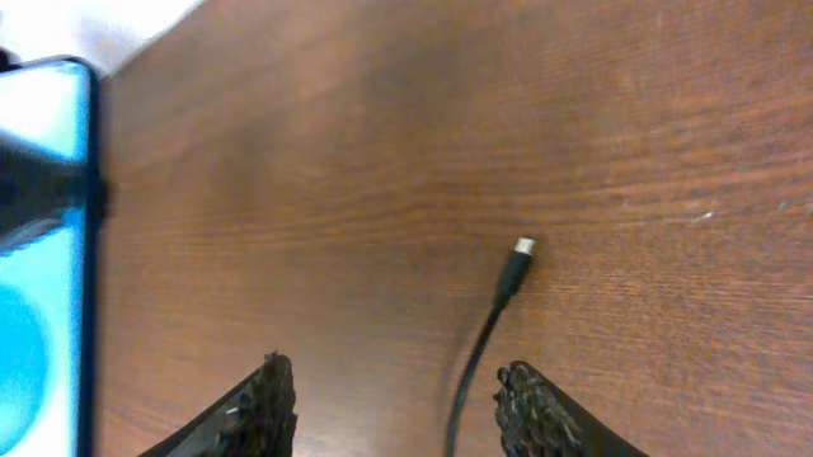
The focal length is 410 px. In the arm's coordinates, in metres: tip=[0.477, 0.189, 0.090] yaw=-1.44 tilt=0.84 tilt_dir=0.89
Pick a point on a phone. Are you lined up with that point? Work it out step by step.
Phone: pixel (52, 189)
Where the gripper would land if lowered straight down: (545, 337)
Gap right in the picture ~ -0.100 m
Gap up in the picture ~ 0.050 m
Picture right, in the arm's axes = (cos(yaw), sin(yaw)) = (cos(-1.44), sin(-1.44)) = (0.130, -0.991)
Picture up, in the arm's axes = (-sin(yaw), cos(yaw)) = (0.991, 0.130)
Move = gap right * picture right + gap up * picture up = -0.100 * (0.130, -0.991) + 0.050 * (0.991, 0.130) = (0.037, 0.106) m
New position = tip + move = (0.477, 0.189) + (0.037, 0.106) = (0.514, 0.295) m
Distance to move = sqrt(0.037**2 + 0.106**2) = 0.112 m
Lined up (within 0.02 m)? 0.112 >= 0.02, so no
